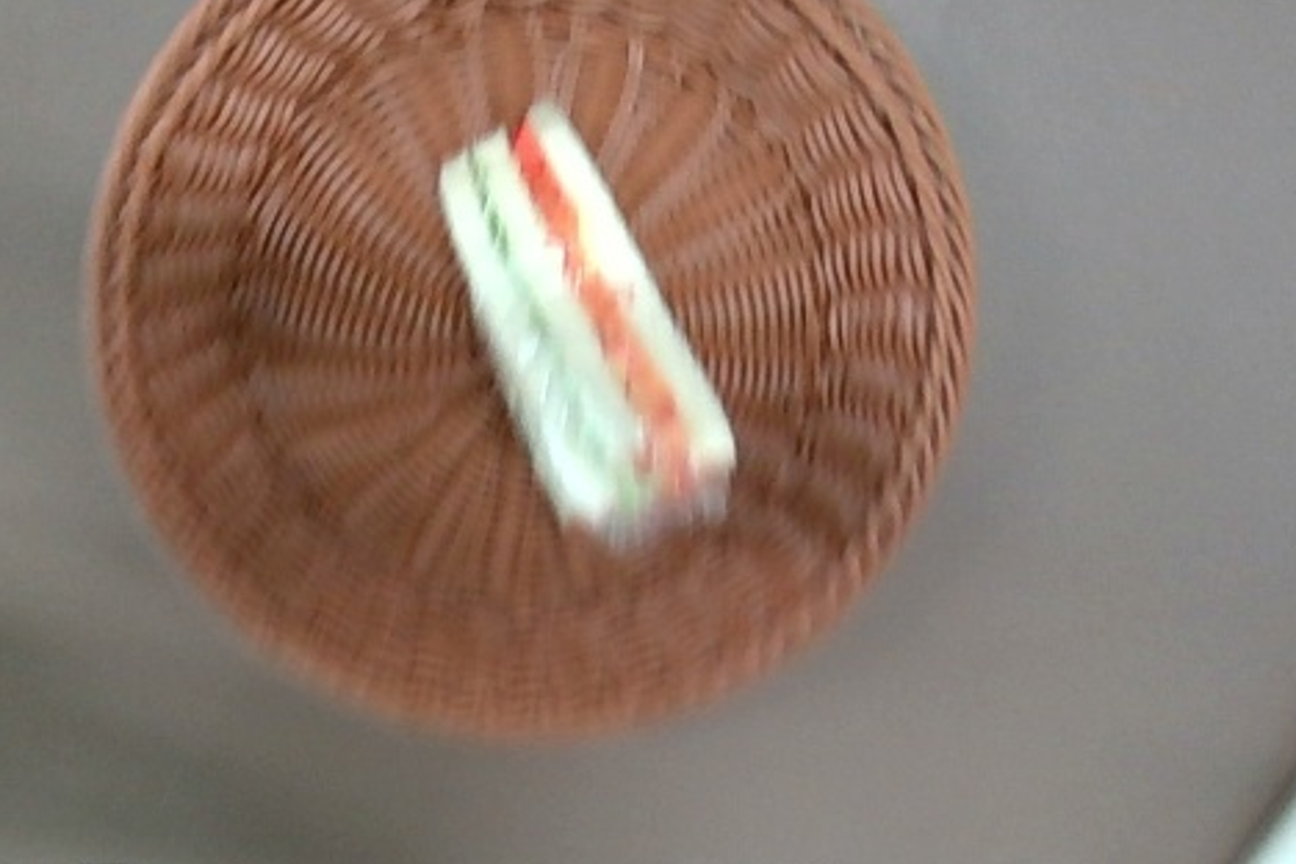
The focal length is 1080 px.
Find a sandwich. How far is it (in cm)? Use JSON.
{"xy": [585, 319], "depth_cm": 31.6}
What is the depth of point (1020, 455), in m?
0.42
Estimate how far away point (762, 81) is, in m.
0.35
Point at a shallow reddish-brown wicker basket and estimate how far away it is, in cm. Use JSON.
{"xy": [281, 416], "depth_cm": 40.7}
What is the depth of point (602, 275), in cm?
32.1
